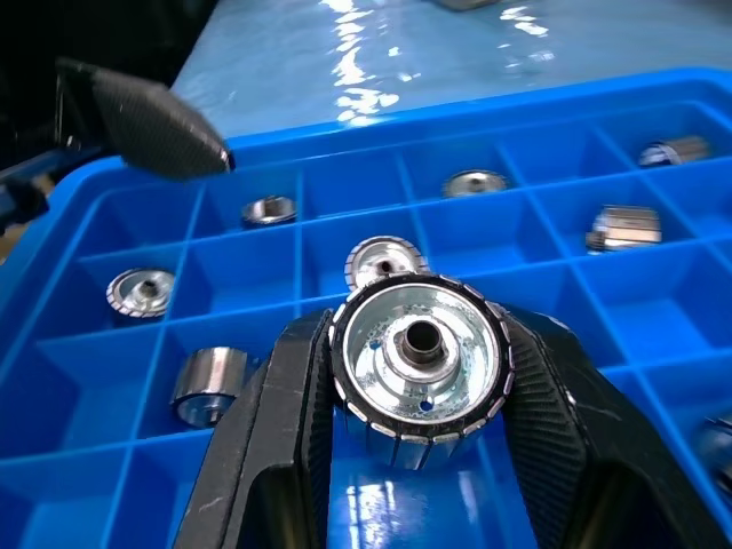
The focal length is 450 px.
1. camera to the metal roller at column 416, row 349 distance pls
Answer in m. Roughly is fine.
roughly 0.08 meters
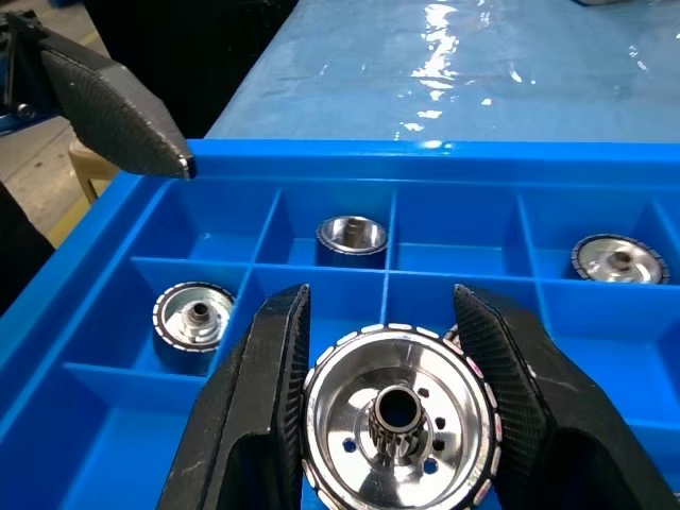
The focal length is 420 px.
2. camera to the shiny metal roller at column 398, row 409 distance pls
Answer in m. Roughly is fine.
roughly 0.08 meters
